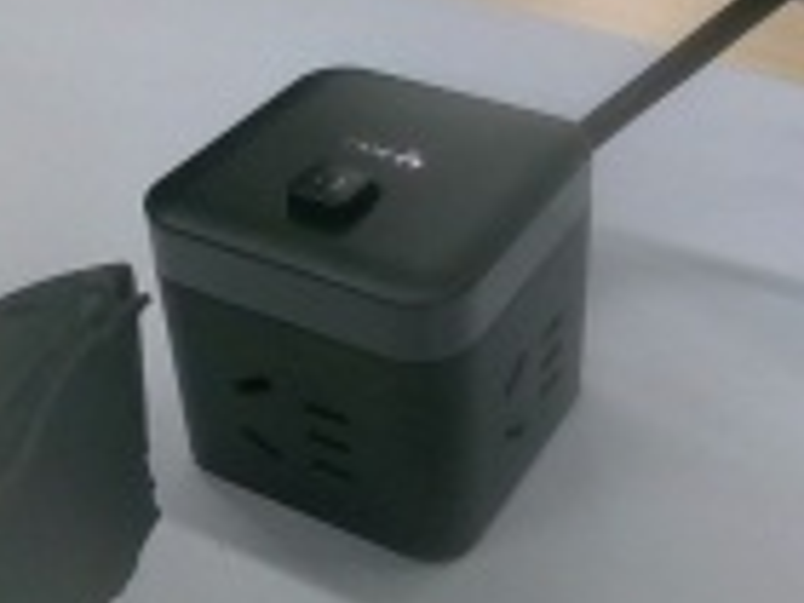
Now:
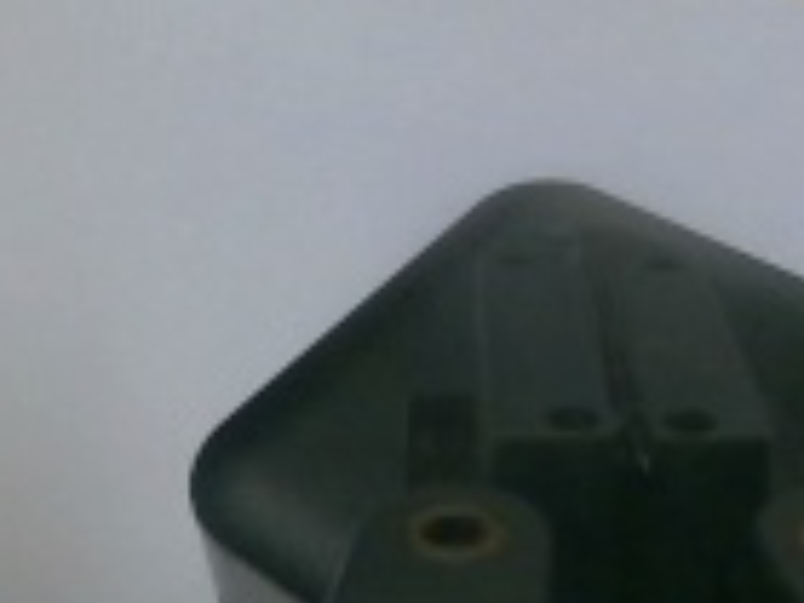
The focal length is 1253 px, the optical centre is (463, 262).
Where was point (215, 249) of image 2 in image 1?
[113, 194]
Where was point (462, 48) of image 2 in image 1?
[281, 61]
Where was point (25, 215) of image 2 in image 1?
out of view
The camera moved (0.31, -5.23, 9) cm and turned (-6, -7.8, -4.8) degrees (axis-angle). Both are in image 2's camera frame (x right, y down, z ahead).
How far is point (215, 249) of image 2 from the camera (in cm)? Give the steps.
Same point in image 1: (113, 194)
Lens distortion: small
Without the rotation = (113, 194) rotated by (6, 7.8, 4.8) degrees = (300, 43)
Disparity in y = 43 - 249 = -206 px
Pixels from centre = 43 - 262 = -219 px
Depth = (focal length * move down - pixels from centre * move ahead) / disparity = (1253 * (-5.23) - (-219) * 9) / (-206) = (-6553.19 - (-1971)) / (-206) = -4582.19 / (-206) = 22.2 cm
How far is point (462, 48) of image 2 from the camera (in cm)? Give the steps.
Same point in image 1: (281, 61)
Lens distortion: small
Without the rotation = (281, 61) rotated by (6, 7.8, 4.8) degrees = (474, -82)
Disparity in y = -82 - 48 = -130 px
Pixels from centre = -82 - 262 = -344 px
Depth = (focal length * move down - pixels from centre * move ahead) / disparity = (1253 * (-5.23) - (-344) * 9) / (-130) = (-6553.19 - (-3096)) / (-130) = -3457.19 / (-130) = 26.6 cm
